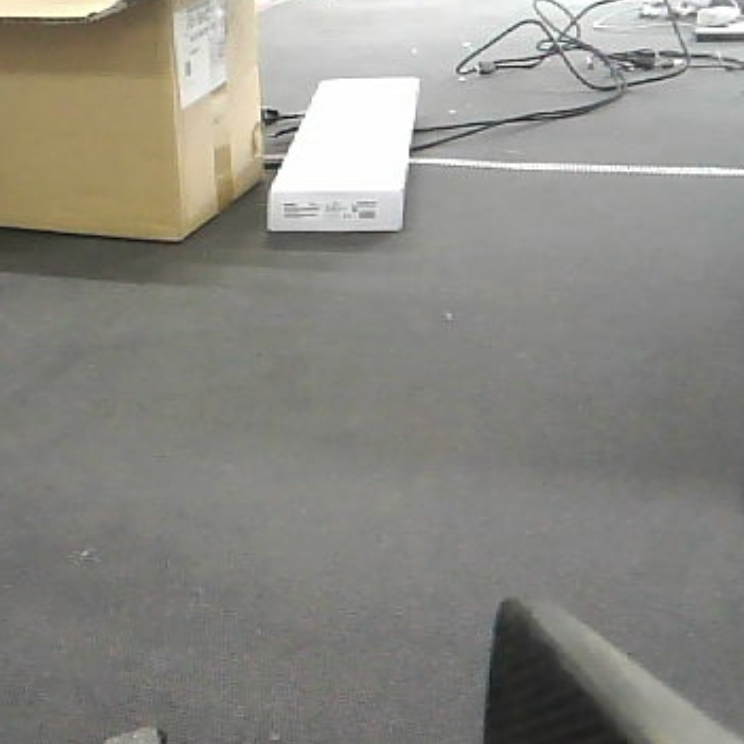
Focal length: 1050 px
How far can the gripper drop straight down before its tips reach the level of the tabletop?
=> 27.2 cm
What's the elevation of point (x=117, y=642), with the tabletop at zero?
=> 0.0 cm
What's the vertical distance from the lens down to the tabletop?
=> 35.5 cm
